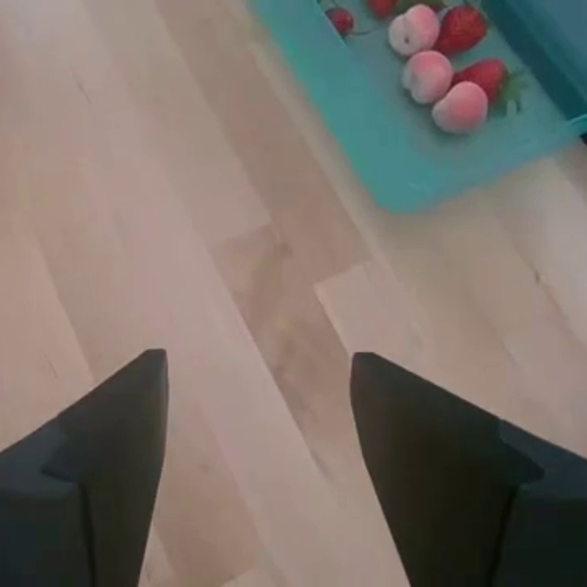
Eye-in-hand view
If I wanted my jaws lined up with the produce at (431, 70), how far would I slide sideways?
Right 0.133 m

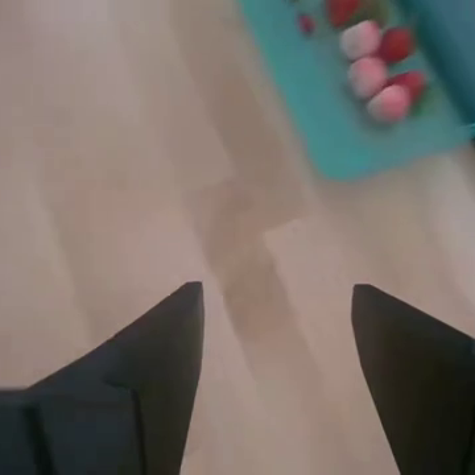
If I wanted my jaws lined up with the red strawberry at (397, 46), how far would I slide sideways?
Right 0.131 m

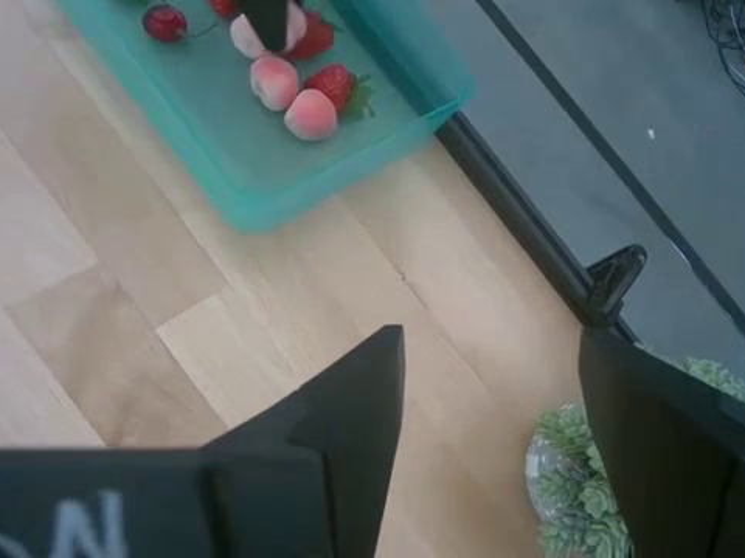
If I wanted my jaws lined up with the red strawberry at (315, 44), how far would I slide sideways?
Left 0.104 m

